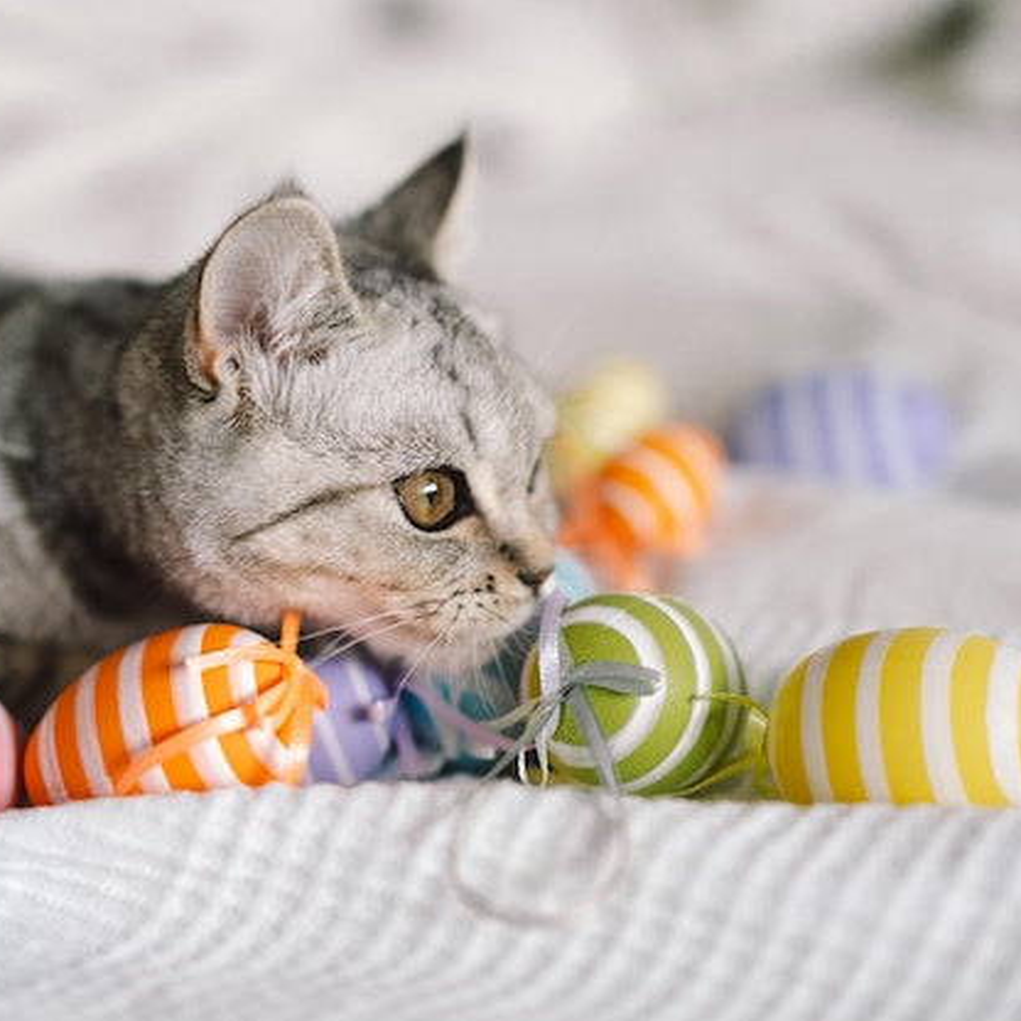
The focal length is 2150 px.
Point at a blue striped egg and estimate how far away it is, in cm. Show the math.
Location: (847, 428)
Opposite edges: (732, 423), (951, 433)
Apparent span = sqrt((951 - 732)^2 + (433 - 423)^2) = 219 px
Physical span: about 6.3 cm
Depth = focal length * physical span / apparent span = 2150 * 6.3 / 219 = 61.8 cm
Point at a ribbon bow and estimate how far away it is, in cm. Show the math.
Location: (249, 715)
Opposite edges: (116, 784), (312, 673)
Apparent span = sqrt((312 - 116)^2 + (784 - 673)^2) = 225 px
Physical span: about 4.5 cm
Depth = focal length * physical span / apparent span = 2150 * 4.5 / 225 = 43.0 cm
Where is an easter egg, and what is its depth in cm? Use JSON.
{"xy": [921, 722], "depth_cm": 40.5}
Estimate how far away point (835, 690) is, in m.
0.414
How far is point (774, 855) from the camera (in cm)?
38.6
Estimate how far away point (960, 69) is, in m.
0.812
